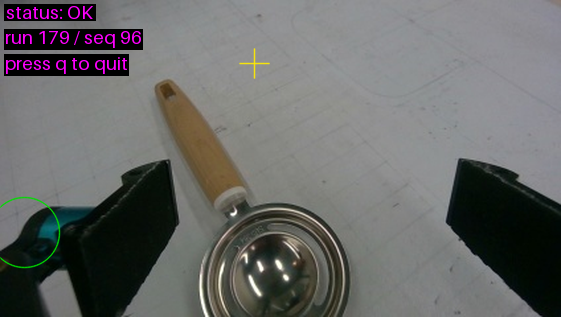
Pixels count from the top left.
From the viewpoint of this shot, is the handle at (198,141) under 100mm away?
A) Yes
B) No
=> B
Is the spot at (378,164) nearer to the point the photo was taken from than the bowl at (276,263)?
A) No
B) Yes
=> A
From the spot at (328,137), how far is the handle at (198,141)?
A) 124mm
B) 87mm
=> B
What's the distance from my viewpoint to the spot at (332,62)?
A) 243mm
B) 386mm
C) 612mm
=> A
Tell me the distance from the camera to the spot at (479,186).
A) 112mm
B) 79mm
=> B
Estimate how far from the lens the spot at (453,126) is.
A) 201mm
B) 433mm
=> A
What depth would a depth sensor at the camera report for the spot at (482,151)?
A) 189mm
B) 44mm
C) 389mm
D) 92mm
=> A
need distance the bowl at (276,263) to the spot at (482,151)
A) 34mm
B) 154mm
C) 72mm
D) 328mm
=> B
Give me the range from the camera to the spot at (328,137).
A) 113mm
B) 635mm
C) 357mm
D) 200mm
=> D
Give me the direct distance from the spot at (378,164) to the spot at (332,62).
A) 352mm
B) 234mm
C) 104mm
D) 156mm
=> C
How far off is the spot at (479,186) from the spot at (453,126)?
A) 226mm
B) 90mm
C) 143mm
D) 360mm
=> C
